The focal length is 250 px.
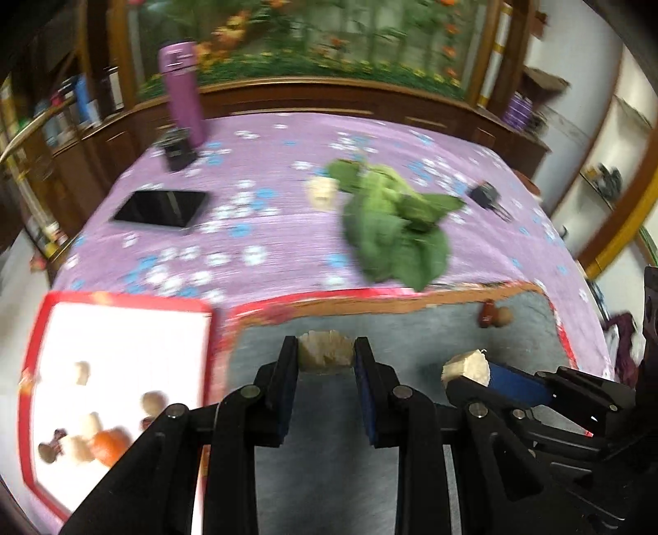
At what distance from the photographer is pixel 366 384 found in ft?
0.29

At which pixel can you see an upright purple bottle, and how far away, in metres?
(183,90), 0.301 metres

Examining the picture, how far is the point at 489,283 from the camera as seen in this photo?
0.809ft

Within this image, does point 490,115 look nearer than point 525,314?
No

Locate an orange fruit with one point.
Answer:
(110, 446)

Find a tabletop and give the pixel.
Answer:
(287,230)

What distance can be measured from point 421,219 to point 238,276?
18.2 cm

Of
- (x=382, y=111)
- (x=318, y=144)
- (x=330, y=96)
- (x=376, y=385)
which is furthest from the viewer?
(x=382, y=111)

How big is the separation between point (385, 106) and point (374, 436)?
1.31 meters

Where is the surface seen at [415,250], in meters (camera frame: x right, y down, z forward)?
(0.087, -0.027, 0.236)

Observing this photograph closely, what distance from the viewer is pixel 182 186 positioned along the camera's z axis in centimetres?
32.5

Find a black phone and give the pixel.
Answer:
(161, 208)

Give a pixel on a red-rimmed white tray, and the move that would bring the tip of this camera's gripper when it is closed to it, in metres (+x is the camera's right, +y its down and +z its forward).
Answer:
(123, 329), offset (-0.201, 0.016, 0.057)

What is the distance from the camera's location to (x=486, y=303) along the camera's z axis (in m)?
0.22

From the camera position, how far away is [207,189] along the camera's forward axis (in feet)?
1.05

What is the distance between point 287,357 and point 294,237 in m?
0.19

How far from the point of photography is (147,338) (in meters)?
0.19

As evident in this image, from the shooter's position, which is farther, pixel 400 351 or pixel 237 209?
pixel 237 209

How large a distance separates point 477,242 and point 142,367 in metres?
0.41

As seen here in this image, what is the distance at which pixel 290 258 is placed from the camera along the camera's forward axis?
257 mm

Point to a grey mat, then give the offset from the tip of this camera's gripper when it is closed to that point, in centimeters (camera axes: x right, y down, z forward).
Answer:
[432, 329], offset (9.7, 1.2, 8.3)

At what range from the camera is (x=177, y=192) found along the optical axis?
300mm

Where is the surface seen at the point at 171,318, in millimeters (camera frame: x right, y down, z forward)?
(-144, 37, 203)
